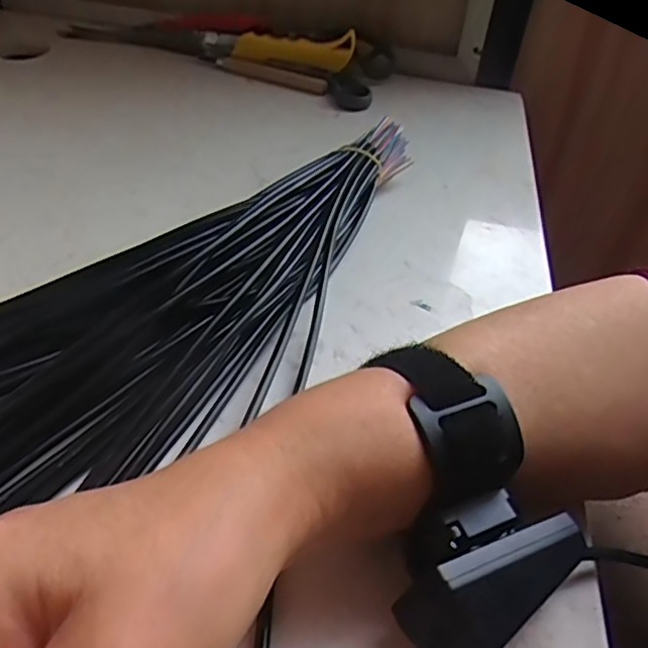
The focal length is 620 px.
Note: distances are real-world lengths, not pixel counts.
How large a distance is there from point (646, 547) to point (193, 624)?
0.275m

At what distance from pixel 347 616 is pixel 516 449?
85mm

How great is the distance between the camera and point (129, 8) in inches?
25.73

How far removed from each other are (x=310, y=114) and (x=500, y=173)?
0.166m

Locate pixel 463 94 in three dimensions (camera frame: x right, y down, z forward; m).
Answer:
(0.138, -0.227, 0.608)

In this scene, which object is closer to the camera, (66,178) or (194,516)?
(194,516)

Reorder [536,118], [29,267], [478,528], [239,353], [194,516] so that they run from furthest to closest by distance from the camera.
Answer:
[536,118] → [29,267] → [239,353] → [478,528] → [194,516]

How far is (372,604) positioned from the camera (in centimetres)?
22.2

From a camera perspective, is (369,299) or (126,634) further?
(369,299)

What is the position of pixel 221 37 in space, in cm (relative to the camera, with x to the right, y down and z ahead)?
(-9.8, -27.4, 59.1)

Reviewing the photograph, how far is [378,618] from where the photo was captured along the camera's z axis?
0.220m

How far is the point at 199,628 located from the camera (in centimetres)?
13.7

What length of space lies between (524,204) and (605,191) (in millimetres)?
302

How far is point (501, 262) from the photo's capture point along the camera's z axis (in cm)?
39.9

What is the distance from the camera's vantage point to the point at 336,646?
21.4 cm

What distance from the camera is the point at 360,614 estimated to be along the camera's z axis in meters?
0.221

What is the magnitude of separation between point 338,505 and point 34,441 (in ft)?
0.470

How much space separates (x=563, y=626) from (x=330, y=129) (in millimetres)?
396

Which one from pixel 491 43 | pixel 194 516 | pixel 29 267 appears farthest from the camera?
pixel 491 43

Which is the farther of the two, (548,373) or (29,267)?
(29,267)

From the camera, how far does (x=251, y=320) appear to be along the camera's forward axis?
1.030 feet

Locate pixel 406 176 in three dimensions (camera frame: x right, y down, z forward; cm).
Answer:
(6.0, -10.8, 44.9)

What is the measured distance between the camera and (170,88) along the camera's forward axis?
536 millimetres
